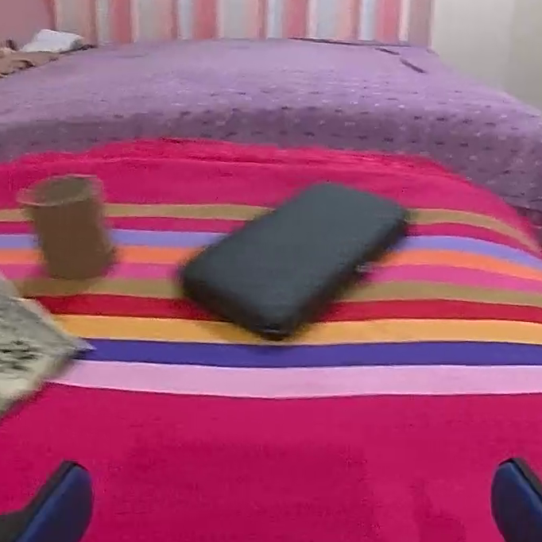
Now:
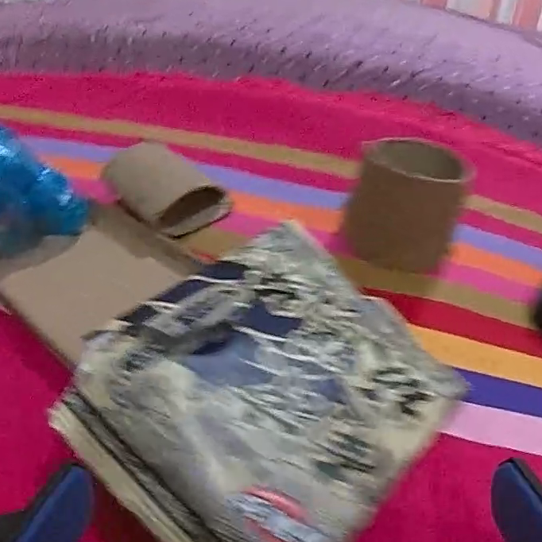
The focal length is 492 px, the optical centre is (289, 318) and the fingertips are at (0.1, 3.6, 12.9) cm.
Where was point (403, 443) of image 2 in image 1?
[8, 388]
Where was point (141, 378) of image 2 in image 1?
out of view
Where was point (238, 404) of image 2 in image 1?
out of view
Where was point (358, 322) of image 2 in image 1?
[2, 316]
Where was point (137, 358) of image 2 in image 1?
out of view
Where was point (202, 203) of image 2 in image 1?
out of view
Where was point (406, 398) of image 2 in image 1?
[18, 359]
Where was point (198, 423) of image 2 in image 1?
out of view
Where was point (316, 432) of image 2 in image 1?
out of view
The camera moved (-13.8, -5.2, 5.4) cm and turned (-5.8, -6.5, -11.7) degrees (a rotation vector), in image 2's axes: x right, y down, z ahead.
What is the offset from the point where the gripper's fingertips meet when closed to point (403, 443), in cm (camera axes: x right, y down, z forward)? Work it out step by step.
Same point in image 1: (8, 388)
Lens distortion: too large to triangulate
Depth: about 14.9 cm
Right of the camera: about 3.6 cm
Down from the camera: about 4.0 cm
From the fingertips = (right, down, depth) - fingertips = (3.6, 4.0, 14.9) - (0.1, 3.6, 12.9) = (3.5, 0.4, 2.0) cm
Between the fingers? no
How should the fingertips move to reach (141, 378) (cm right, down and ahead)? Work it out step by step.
Same point in image 1: out of view, so can't triangulate
Depth: about 13.7 cm
Right of the camera: about -4.3 cm
Down from the camera: about 1.8 cm
From the fingertips = (right, down, depth) - fingertips = (-4.3, 1.8, 13.7) - (0.1, 3.6, 12.9) = (-4.4, -1.8, 0.8) cm
Between the fingers? maybe
